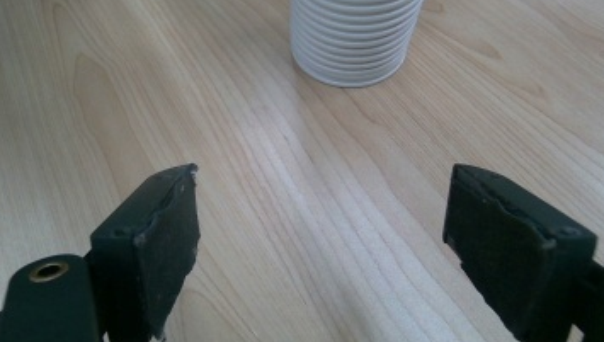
Q: I want the one farther from the camera, the spot at (128, 240) or the spot at (461, 341).
A: The spot at (461, 341)
Q: Farther one, the spot at (349, 198) or the spot at (38, 7)?
A: The spot at (38, 7)
Q: Tell me the distance between the camera and the spot at (381, 145). Answer in centimeters. Round it.
A: Approx. 20 cm
Q: Camera-to-spot at (385, 244) range? Answer in centimeters. Round it.
A: Approx. 18 cm
